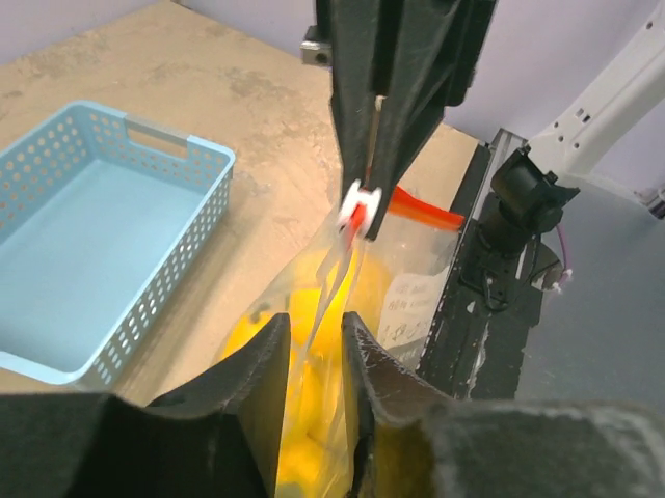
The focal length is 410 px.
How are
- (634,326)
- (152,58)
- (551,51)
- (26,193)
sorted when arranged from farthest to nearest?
(152,58) → (551,51) → (634,326) → (26,193)

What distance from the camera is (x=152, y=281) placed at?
0.356 meters

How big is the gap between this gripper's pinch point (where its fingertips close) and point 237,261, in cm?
35.0

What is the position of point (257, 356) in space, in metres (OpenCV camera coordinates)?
(-0.020, 0.026, 0.099)

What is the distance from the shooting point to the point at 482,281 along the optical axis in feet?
1.725

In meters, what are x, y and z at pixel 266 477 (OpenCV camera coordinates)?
(-0.017, 0.053, 0.093)

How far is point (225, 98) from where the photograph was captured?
66.5 centimetres

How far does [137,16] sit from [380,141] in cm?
85.4

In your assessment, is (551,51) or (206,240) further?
(551,51)

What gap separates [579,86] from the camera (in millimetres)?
659

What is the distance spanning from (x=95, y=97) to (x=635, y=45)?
26.98 inches

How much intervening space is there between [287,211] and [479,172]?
34.9cm

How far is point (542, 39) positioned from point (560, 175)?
33.3cm

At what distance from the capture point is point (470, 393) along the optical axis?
433 millimetres

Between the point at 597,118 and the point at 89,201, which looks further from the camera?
the point at 89,201

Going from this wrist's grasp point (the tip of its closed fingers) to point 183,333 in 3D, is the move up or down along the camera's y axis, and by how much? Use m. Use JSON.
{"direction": "down", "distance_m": 0.059}

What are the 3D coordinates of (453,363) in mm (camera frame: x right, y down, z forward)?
(130, 125, 453)

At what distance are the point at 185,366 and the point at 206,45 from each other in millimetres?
622

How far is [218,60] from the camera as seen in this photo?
0.727 m

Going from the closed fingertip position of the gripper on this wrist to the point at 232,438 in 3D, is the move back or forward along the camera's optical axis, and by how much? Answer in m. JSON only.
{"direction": "back", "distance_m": 0.085}

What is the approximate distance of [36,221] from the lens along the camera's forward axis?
0.453 meters

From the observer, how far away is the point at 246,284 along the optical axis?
0.464 m

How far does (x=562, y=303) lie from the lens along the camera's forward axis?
0.534 m

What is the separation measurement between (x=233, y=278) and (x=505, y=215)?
347 millimetres

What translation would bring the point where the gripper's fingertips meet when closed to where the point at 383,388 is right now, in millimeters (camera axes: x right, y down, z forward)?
(17, 2, -69)

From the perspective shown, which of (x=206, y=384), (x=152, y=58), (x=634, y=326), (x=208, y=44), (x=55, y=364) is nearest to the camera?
(x=206, y=384)

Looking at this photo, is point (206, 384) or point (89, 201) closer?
point (206, 384)
